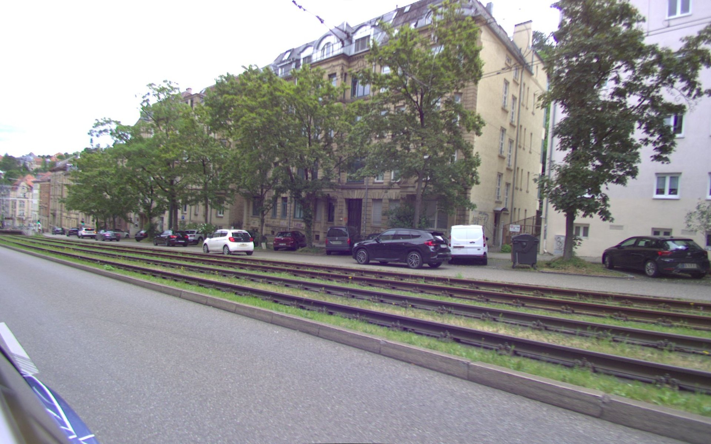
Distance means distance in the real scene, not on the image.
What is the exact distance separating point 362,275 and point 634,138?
40.7 ft

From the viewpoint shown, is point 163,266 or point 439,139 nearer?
point 163,266

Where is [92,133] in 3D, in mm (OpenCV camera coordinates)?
(-23939, -7934, 34403)

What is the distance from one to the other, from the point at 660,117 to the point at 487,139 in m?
13.6

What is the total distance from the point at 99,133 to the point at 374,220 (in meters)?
28.1

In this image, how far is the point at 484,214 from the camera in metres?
26.0

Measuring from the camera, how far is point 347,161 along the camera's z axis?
26.7 m

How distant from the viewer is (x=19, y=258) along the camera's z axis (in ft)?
49.9

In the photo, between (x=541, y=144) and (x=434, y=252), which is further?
(x=541, y=144)

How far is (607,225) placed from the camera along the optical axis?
1870 cm

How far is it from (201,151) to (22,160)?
16.6 m

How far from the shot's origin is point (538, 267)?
1502cm

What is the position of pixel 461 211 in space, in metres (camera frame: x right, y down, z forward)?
(7.22, -0.60, 23.80)

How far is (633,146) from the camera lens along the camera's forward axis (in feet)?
43.6

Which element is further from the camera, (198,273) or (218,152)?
(218,152)

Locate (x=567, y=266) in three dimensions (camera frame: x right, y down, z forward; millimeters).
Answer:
(8396, 1719, 14250)

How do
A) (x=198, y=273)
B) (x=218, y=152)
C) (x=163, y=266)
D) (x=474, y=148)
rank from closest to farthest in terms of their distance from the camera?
(x=198, y=273), (x=163, y=266), (x=474, y=148), (x=218, y=152)

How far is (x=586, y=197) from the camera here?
13.7 m

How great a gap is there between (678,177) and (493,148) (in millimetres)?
10933

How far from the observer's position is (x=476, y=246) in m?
16.7

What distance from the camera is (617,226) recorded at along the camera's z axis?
1845cm

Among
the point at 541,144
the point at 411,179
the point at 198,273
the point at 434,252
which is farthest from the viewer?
the point at 541,144

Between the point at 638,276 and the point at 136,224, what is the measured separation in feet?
225
